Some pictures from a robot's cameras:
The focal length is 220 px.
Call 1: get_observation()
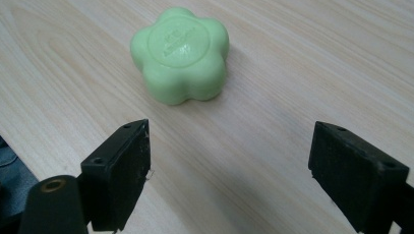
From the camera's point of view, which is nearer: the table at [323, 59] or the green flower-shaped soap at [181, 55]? The green flower-shaped soap.
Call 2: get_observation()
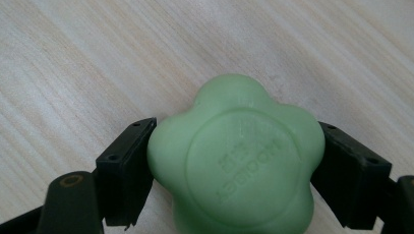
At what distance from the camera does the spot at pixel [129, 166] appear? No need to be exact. 7 cm.
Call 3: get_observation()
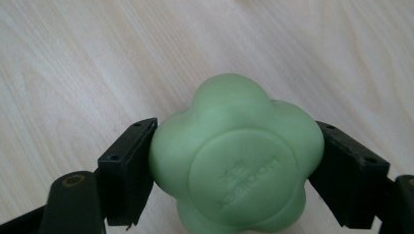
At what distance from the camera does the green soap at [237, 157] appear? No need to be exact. 6 cm.
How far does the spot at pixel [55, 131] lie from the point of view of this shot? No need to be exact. 14 cm.
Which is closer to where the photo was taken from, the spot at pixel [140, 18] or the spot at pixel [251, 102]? The spot at pixel [251, 102].
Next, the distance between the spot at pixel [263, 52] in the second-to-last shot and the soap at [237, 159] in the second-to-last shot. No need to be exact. 7 cm.
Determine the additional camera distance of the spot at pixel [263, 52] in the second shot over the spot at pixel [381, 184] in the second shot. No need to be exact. 5 cm.
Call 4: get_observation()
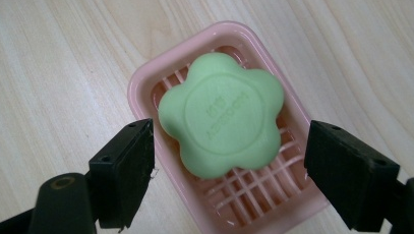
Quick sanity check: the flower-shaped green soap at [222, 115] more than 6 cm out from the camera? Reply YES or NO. YES.
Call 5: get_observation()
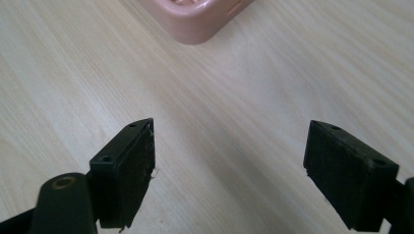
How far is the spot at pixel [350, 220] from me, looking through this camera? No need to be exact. 7 cm.
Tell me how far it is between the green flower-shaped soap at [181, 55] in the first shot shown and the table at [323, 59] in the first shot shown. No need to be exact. 11 cm.
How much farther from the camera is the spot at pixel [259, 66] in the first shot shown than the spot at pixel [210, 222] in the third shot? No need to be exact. 10 cm.
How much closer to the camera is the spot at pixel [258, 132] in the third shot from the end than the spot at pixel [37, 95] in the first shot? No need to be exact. 10 cm.
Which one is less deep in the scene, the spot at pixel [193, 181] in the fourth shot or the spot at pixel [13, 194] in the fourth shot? The spot at pixel [193, 181] in the fourth shot.
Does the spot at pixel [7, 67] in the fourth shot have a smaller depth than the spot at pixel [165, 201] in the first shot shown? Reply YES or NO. NO.
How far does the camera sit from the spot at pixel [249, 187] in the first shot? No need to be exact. 14 cm.
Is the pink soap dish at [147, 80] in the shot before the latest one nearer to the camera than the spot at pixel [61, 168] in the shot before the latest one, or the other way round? The pink soap dish at [147, 80] in the shot before the latest one.
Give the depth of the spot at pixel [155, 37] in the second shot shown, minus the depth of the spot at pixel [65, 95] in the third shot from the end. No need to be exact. -3 cm.
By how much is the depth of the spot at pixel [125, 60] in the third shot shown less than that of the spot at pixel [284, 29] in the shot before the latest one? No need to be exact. 2 cm.
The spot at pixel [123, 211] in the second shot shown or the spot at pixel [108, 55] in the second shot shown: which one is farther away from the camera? The spot at pixel [108, 55] in the second shot shown.
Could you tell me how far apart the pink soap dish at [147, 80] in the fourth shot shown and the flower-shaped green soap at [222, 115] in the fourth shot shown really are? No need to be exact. 5 cm.
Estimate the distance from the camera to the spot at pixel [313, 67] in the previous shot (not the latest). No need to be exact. 16 cm.
